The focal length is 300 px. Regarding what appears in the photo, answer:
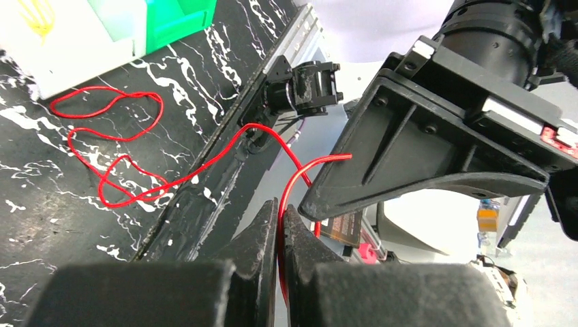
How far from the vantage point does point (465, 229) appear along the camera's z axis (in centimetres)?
210.2

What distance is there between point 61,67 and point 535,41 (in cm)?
36.0

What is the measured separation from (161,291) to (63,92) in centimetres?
36.4

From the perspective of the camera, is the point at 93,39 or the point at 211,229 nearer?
the point at 93,39

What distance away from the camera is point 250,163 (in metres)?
0.527

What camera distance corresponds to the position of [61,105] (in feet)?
1.003

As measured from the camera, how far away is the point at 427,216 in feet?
7.157

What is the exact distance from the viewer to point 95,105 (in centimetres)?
33.2

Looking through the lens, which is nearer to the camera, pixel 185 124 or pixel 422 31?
pixel 185 124

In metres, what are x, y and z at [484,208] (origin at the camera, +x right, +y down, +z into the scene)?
(1.517, 0.321, 2.206)

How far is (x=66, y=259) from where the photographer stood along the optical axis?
1.003 ft

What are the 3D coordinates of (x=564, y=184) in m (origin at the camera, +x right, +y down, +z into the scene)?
(0.162, 0.011, 0.168)

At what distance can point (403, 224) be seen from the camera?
2.119 m

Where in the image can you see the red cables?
[326,160]

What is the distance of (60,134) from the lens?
30.5 cm

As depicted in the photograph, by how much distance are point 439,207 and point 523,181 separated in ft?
7.816

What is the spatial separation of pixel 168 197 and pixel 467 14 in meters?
0.374

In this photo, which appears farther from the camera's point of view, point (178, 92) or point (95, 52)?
point (178, 92)
